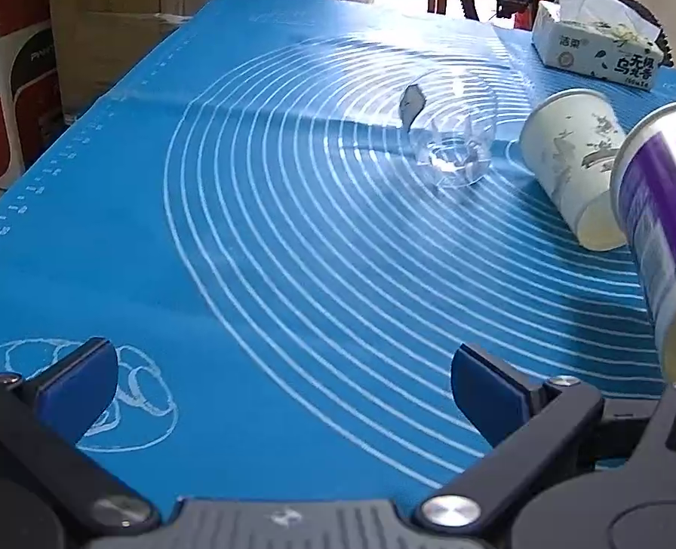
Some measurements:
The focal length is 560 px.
From where this photo was taken, how far away is the point at (221, 50)? (Unit: centimetres)
45.6 centimeters.

How much further from the lens than the point at (219, 367) is the point at (130, 7)? (Unit: centimetres)
56.5 centimeters.

What distance is the point at (551, 199) from the camera at? (Unit: centimetres)
30.4 centimeters.

Pick the farther one: the point at (498, 142) or the point at (375, 245).
The point at (498, 142).

Checking: how far is the point at (387, 272) from the point at (375, 245)? (Unit: centimetres)
2.0 centimeters.

The point at (221, 50) to the point at (551, 199), how far? (Unit: centimetres)
31.2 centimeters.

